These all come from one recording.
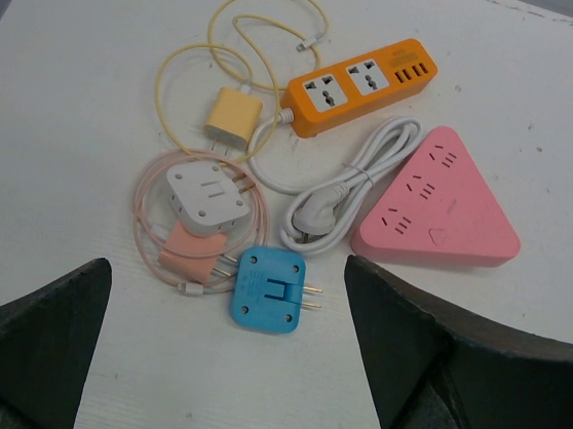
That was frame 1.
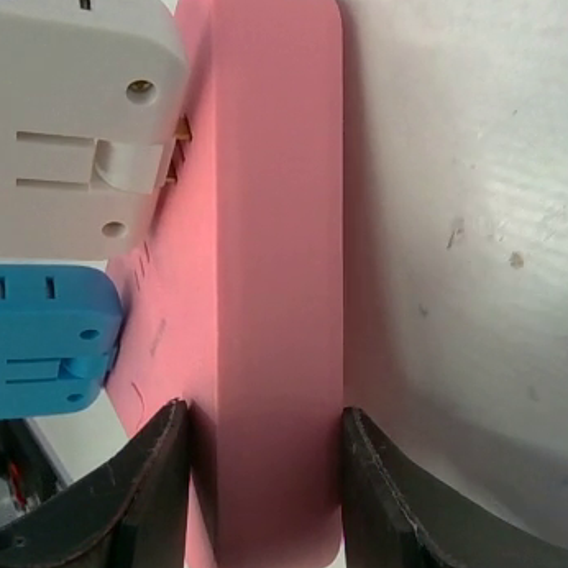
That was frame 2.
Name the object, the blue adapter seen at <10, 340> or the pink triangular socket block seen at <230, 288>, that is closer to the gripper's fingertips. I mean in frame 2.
the pink triangular socket block
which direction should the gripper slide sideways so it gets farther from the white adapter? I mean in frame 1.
right
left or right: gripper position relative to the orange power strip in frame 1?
left
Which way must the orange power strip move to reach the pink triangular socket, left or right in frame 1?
right
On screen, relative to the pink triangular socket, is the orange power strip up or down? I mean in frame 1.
up
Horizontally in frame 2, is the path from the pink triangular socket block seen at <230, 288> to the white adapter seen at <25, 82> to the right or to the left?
left
